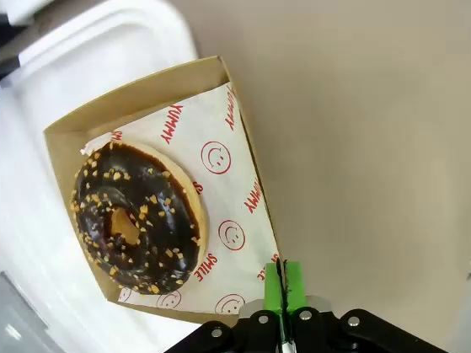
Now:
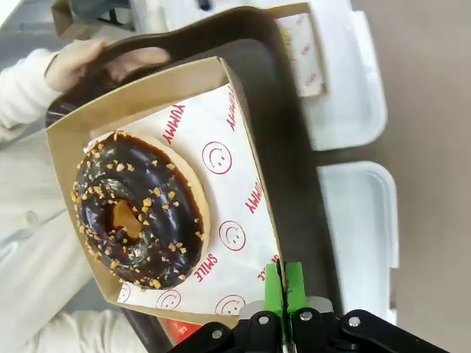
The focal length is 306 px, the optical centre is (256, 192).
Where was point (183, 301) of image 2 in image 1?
moved
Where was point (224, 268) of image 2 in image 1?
moved
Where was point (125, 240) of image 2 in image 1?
moved
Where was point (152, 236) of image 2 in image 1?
moved
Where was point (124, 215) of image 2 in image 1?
moved
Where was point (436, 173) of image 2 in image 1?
[288, 2]
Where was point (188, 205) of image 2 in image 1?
moved
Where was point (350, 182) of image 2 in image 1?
[101, 54]
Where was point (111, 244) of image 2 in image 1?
moved
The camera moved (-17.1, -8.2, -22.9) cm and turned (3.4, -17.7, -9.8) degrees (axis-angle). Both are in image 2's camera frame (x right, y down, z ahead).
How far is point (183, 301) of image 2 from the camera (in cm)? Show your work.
Same point in image 1: it moved, so can't triangulate
Estimated depth ≈ 16.9 cm
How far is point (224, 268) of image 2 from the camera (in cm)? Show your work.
Same point in image 1: it moved, so can't triangulate
Estimated depth ≈ 15.7 cm
